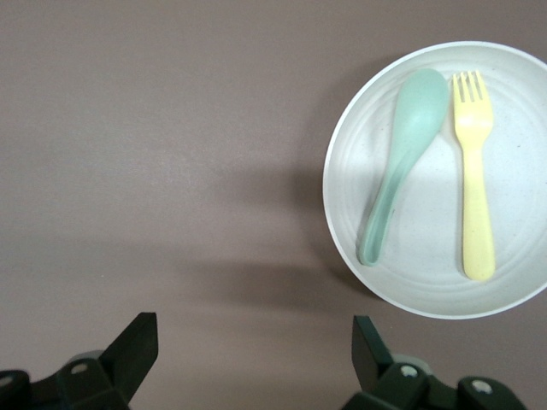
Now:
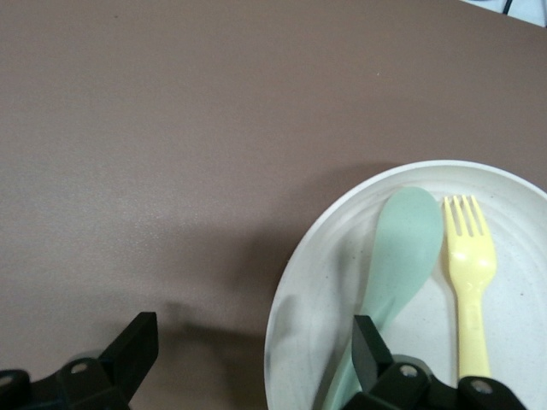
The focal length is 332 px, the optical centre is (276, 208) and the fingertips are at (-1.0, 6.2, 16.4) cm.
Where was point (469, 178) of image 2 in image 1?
[472, 55]
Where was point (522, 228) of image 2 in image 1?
[520, 92]
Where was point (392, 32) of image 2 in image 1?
out of view
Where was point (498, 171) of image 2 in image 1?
[496, 45]
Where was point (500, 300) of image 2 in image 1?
[499, 152]
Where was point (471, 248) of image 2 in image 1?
[472, 111]
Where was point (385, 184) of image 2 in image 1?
[402, 70]
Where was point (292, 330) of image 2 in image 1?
[340, 182]
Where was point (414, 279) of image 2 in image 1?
[426, 135]
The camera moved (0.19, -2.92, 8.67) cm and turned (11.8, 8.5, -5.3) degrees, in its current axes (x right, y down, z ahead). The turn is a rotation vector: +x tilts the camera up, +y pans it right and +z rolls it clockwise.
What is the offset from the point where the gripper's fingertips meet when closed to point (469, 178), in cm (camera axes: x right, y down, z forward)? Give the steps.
In image 1: (472, 55)
Lens distortion: small
Without the rotation = (472, 55) rotated by (-11.8, -8.5, 5.3) degrees = (409, 153)
Shift in x = 409 - 469 = -60 px
Pixels from centre = 409 - 276 = 133 px
Depth = (focal length · move right - pixels from centre · move ahead) / shift = (332 · 0.19 - 133 · 8.67) / (-60) = (63.08 - 1153.11) / (-60) = -1090.03 / (-60) = 18.2 cm
Right of the camera = (x - centre x) · depth / focal length = (469 - 276) · 18.2 / 332 = 10.6 cm
Down from the camera = (y - centre y) · depth / focal length = (178 - 208) · 18.2 / 332 = -1.6 cm
From the fingertips = (right, down, depth) - fingertips = (10.6, -1.6, 18.2) - (-1.0, 6.2, 16.4) = (11.6, -7.8, 1.8) cm
Between the fingers? no
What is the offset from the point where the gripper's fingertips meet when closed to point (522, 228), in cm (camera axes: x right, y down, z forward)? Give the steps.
In image 1: (520, 92)
Lens distortion: small
Without the rotation = (520, 92) rotated by (-11.8, -8.5, 5.3) degrees = (449, 189)
Shift in x = 449 - 522 = -73 px
Pixels from centre = 449 - 276 = 173 px
Depth = (focal length · move right - pixels from centre · move ahead) / shift = (332 · 0.19 - 173 · 8.67) / (-73) = (63.08 - 1499.91) / (-73) = -1436.83 / (-73) = 19.7 cm
Right of the camera ≈ 14.8 cm
Down from the camera ≈ 1.2 cm
From the fingertips = (right, down, depth) - fingertips = (14.8, 1.2, 19.7) - (-1.0, 6.2, 16.4) = (15.8, -5.0, 3.3) cm
Between the fingers? no
